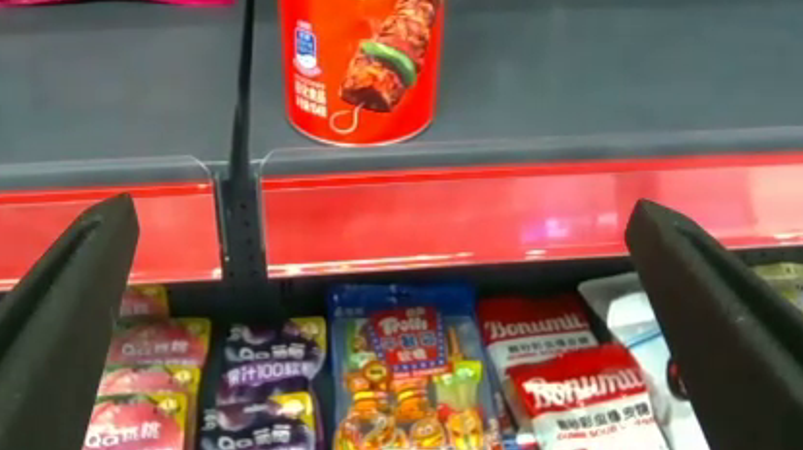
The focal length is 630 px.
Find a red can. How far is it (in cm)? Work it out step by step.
Pixel: (359, 4)
Opposite edges: (280, 16), (443, 16)
Size in pixels = 443 − 280 = 163 px
Physical size ≈ 6.1 cm
Distance from the camera = focal length × physical size ÷ size in pixels = 630 × 6.1 ÷ 163 = 23.6 cm
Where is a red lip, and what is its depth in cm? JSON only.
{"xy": [534, 196], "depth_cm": 25.2}
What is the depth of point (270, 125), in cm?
27.4
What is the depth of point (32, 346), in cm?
8.7
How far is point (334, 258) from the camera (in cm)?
25.9
